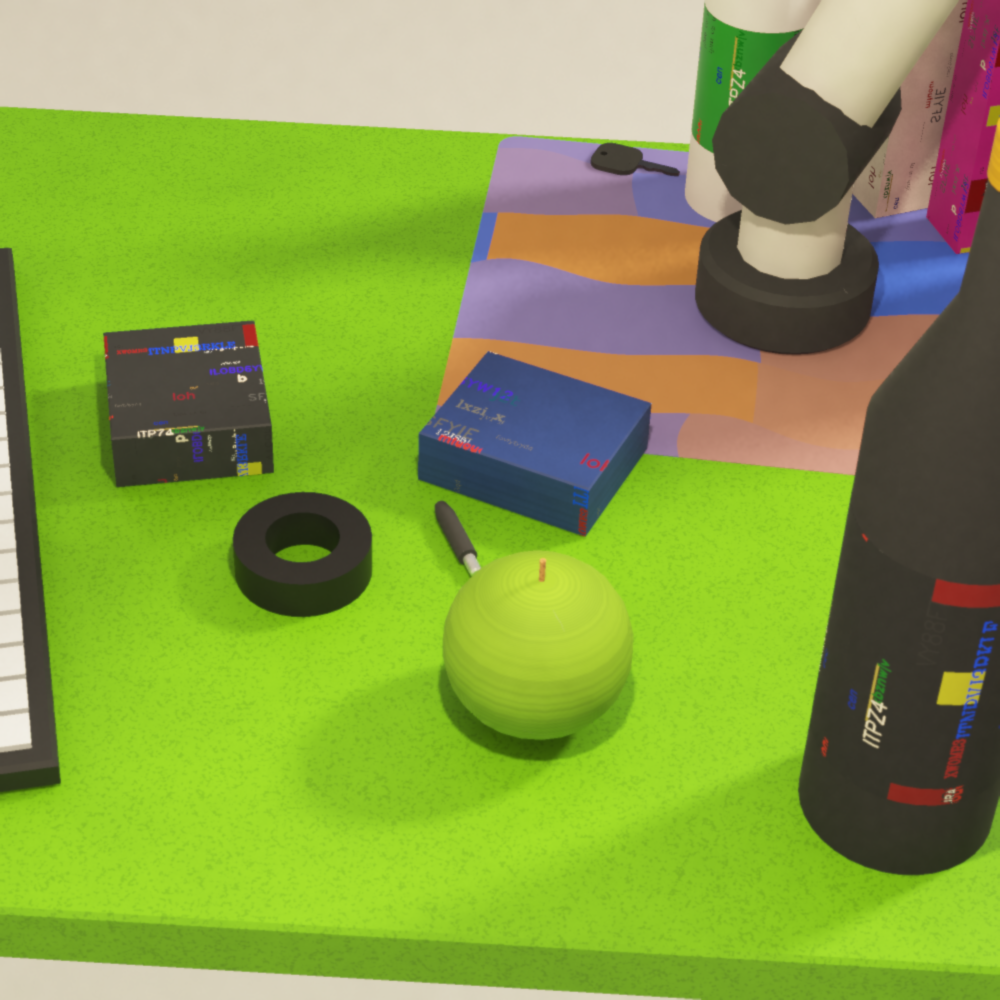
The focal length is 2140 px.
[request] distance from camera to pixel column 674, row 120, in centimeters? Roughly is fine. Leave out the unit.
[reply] 294
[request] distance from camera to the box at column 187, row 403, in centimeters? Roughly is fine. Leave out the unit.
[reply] 97
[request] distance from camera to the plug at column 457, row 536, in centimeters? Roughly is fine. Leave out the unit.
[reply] 94
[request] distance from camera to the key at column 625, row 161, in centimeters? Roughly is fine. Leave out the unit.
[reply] 118
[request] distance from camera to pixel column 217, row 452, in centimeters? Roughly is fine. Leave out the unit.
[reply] 96
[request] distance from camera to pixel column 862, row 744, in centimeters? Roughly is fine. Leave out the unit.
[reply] 78
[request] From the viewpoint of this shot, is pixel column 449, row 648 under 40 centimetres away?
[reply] no
